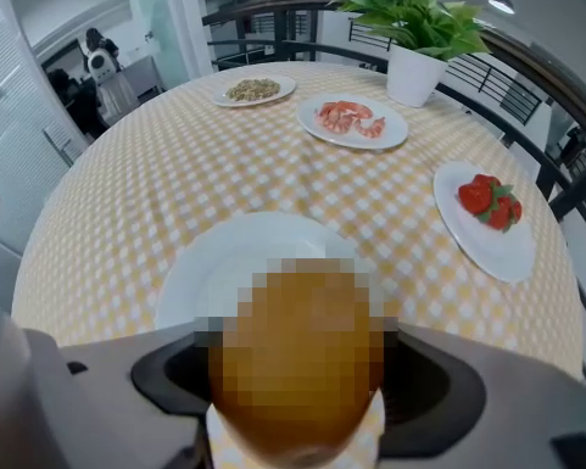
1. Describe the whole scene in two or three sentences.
The view looks down over a round table covered in a yellow and white checkered cloth, with white plates holding strawberries, shrimp and a pile of small greenish-brown pieces, plus an empty-looking plate nearer the camera. A leafy green plant in a white pot stands at the far side, with dark railings behind it. In the foreground, dark gripper fingers are on either side of an orange-brown object that has been pixelated.
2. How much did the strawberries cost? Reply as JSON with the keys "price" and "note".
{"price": null, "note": "The photo doesn't show what the strawberries cost, so I can't tell."}
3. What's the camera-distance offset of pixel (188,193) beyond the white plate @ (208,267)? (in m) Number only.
0.038
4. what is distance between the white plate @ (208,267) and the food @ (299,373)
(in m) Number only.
0.111
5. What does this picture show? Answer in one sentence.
A gripper holds a pixelated orange-brown item over a table with a yellow and white checkered cloth, set with white plates of food and a potted plant.
